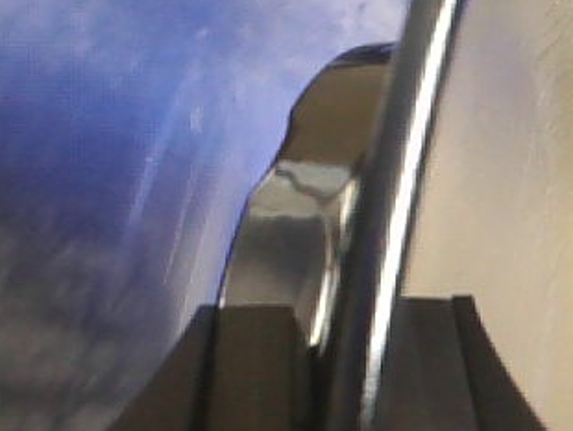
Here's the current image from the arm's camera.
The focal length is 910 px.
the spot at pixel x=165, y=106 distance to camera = 23 cm
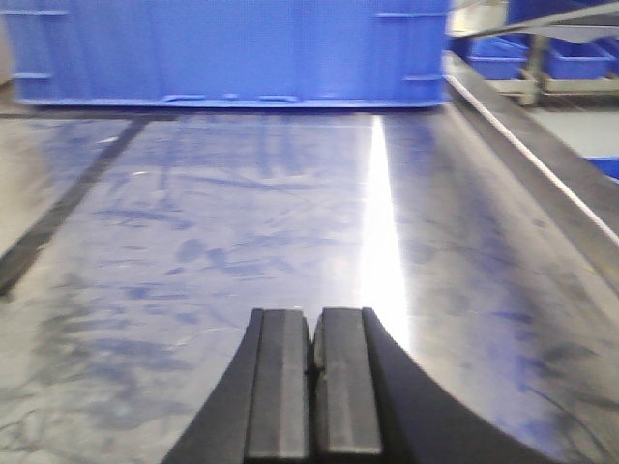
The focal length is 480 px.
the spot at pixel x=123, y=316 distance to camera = 22 cm
